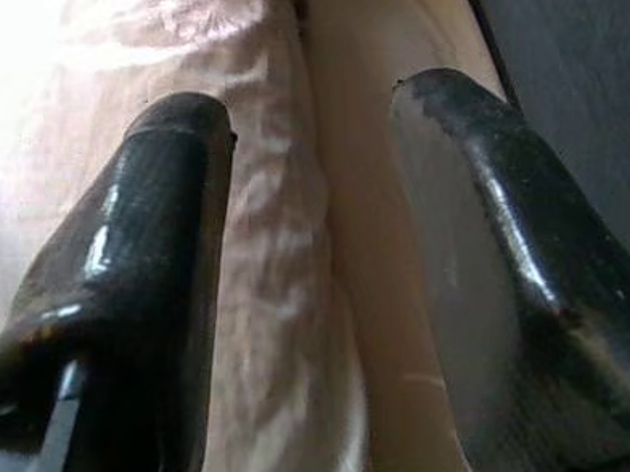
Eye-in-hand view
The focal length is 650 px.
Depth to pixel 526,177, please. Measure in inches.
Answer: Pixel 526,177 sits about 2.6 in away.
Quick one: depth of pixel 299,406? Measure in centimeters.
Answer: Looks like 25.0 cm.
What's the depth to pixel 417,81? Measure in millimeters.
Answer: About 89 mm.
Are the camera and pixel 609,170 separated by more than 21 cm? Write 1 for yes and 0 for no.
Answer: 1
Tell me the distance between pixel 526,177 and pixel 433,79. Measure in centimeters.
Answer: 2.7 cm or so.
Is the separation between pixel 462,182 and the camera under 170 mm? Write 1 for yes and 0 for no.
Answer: 1
